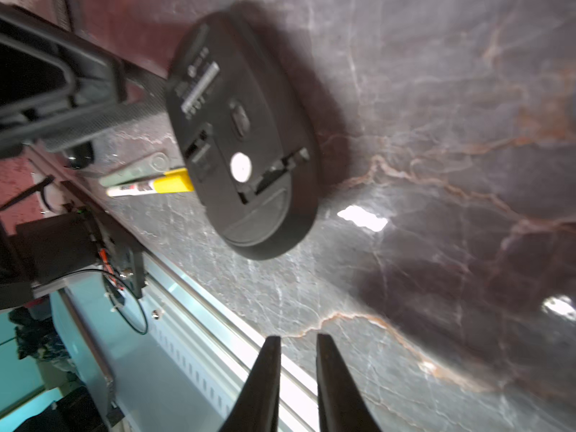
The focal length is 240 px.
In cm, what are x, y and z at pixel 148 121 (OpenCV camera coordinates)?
(-10.3, -6.6, 18.2)

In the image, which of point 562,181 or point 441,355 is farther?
point 441,355

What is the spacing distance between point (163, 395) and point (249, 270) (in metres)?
0.30

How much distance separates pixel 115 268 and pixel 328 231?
0.931 ft

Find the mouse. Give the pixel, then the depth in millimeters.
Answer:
(241, 123), 90 millimeters

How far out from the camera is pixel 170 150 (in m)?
0.17

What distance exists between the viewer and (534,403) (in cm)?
8.4

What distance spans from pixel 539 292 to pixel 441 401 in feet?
0.20

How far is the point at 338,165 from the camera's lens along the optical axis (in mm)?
103

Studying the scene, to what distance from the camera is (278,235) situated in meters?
0.09

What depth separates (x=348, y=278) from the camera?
0.12m

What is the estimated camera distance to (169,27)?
142 mm

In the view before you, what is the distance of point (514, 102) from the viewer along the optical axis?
0.218ft

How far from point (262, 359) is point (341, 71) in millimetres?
100

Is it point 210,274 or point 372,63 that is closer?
point 372,63

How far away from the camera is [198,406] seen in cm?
27.1

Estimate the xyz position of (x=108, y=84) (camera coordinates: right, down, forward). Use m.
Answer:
(-0.064, -0.044, 0.088)

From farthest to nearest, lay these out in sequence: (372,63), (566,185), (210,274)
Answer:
(210,274) > (372,63) > (566,185)
